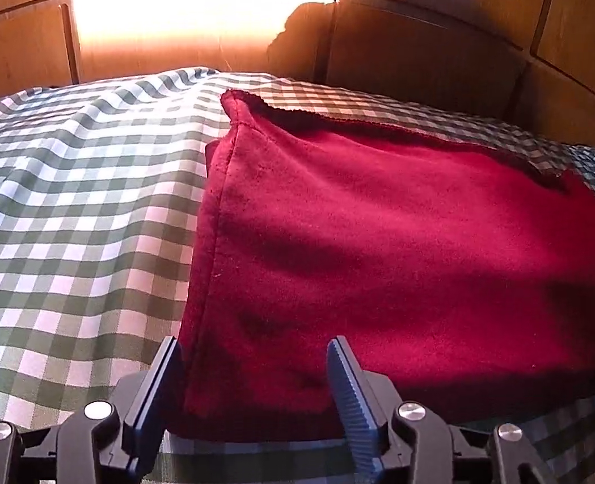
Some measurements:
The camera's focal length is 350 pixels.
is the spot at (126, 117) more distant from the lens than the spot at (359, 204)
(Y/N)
Y
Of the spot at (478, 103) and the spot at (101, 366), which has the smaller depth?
the spot at (101, 366)
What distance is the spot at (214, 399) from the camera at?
12.2 cm
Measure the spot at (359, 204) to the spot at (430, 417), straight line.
14.9 cm
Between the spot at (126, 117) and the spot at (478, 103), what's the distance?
57.8 cm
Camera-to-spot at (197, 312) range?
14.2 cm
